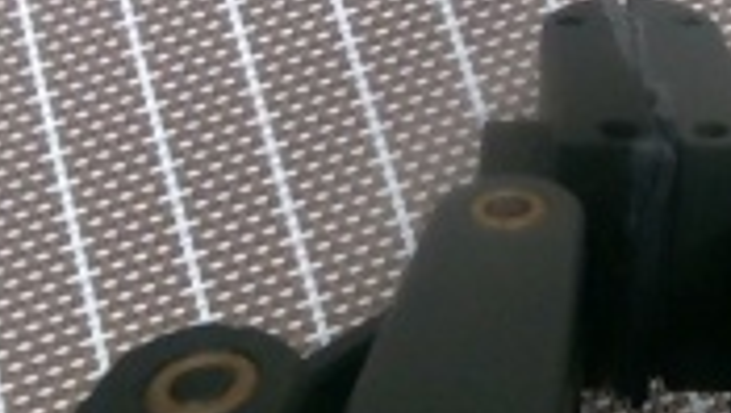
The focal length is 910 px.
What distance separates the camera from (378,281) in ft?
0.36

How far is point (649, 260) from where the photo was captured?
0.08 meters

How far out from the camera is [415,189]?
0.11 m

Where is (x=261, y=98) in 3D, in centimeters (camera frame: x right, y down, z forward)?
(-1.2, -1.4, 11.7)

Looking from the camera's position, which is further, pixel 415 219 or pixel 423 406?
pixel 415 219

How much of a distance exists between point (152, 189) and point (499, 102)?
0.04m

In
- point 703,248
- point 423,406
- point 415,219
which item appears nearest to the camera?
point 423,406

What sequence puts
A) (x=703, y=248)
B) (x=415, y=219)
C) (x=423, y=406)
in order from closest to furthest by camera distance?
(x=423, y=406)
(x=703, y=248)
(x=415, y=219)

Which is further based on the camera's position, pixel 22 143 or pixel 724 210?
pixel 22 143

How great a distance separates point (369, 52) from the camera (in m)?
0.12

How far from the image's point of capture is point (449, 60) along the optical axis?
0.11 meters

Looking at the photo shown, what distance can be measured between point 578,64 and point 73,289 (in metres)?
0.07

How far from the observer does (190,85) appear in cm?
11.9

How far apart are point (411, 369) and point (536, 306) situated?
1.1cm

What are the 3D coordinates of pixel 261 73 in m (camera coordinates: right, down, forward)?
(-0.012, -0.017, 0.117)

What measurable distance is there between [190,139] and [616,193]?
0.06 m

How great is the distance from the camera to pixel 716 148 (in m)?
0.07

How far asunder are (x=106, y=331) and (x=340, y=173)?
0.03 metres

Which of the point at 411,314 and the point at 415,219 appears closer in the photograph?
the point at 411,314

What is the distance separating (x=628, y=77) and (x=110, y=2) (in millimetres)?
69

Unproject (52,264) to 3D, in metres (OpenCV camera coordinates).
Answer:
(-0.036, 0.007, 0.119)

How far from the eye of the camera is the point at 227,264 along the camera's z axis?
114 millimetres

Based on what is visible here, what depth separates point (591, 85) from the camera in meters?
0.09
